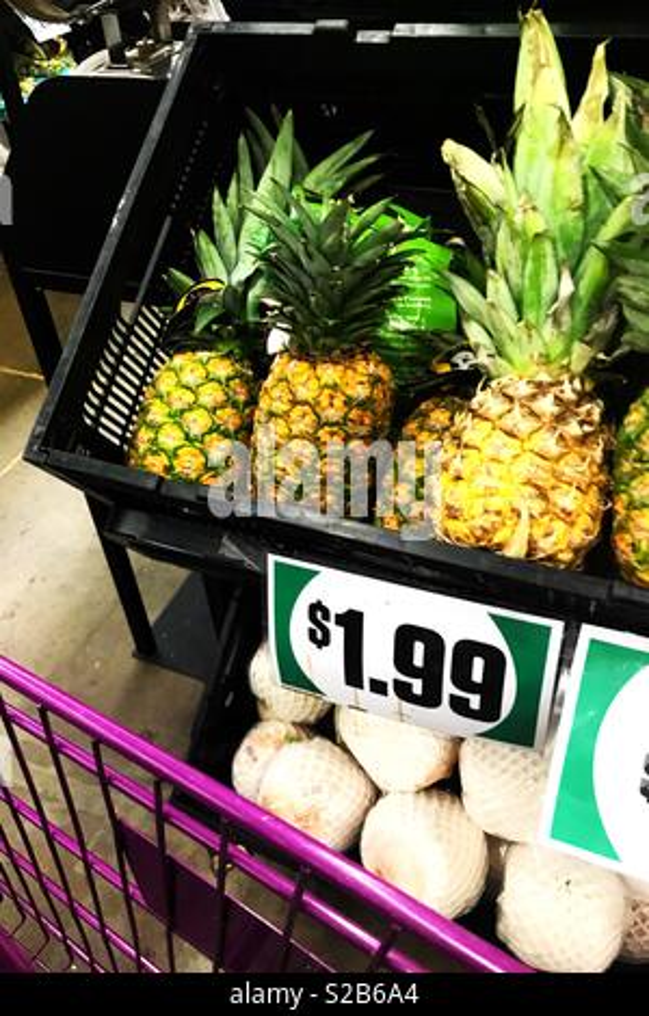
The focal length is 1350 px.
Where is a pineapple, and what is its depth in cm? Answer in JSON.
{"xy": [228, 312], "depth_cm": 98.6}
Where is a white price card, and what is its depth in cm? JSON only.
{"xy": [412, 653], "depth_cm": 82.0}
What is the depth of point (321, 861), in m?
0.695
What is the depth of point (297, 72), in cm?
104.6
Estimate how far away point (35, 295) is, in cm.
131.7
